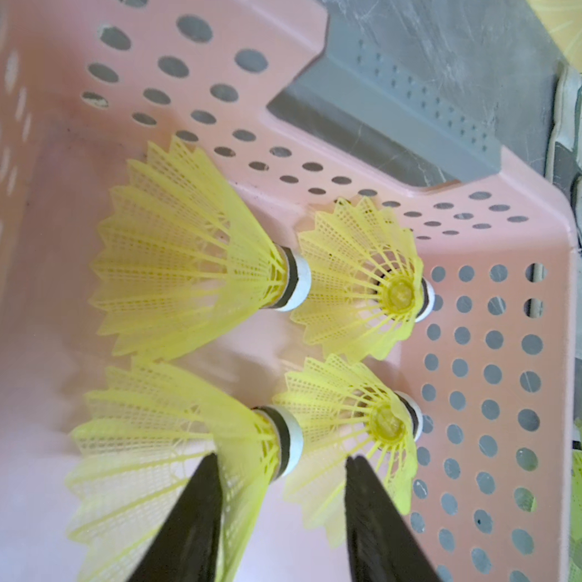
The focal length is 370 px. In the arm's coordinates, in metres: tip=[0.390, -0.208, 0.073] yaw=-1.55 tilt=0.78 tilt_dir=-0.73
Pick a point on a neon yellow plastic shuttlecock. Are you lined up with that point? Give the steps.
Neon yellow plastic shuttlecock: at (370, 297)
Where the gripper would land, going straight down: (189, 411)
Gap right in the picture ≈ 0.077 m
Gap up in the picture ≈ 0.041 m
Picture right, in the arm's axes = (cos(yaw), sin(yaw)) = (cos(-1.55), sin(-1.55)) = (0.021, -1.000)
Picture up, in the arm's axes = (-sin(yaw), cos(yaw)) = (1.000, 0.021)
Move = gap right × picture right + gap up × picture up = 0.077 × (0.021, -1.000) + 0.041 × (1.000, 0.021) = (0.043, -0.076) m
Target = tip + move = (0.390, -0.208) + (0.043, -0.076) = (0.433, -0.284) m
Length of the move = √(0.043² + (-0.076)²) = 0.087 m
Lined up (within 0.02 m)? 0.087 ≥ 0.02, so no
